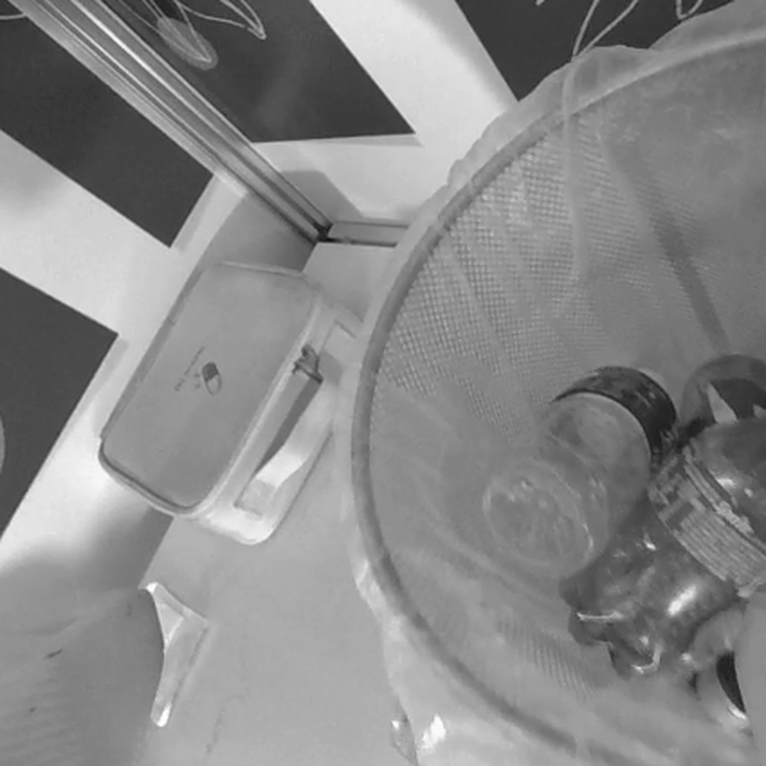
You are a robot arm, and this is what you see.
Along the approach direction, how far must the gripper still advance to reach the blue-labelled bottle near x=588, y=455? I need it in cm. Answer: 20.9 cm
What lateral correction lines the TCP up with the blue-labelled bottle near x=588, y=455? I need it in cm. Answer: right 6.6 cm
